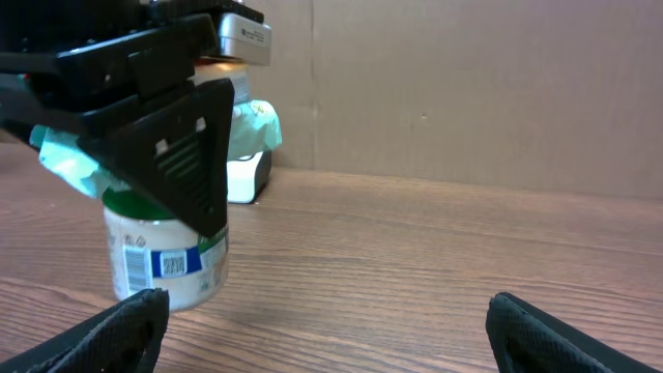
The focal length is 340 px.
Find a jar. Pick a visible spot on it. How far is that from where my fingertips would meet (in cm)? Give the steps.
Where the fingertips would meet: pixel (327, 308), depth ≈ 9.5 cm
Jar: pixel (164, 257), depth ≈ 16.7 cm
Ahead = object depth − fingertip depth = 16.7 − 9.5 = 7.2 cm
Right of the fingertips ≈ -8.2 cm
Down from the fingertips ≈ 0.1 cm
Distance = √(ahead² + right² + down²) = √(7.2² + (-8.2)² + 0.1²) = 10.9 cm
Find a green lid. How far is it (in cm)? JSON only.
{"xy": [127, 203], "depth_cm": 15.7}
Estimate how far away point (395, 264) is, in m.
0.398
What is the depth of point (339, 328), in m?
0.314
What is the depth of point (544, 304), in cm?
34.4
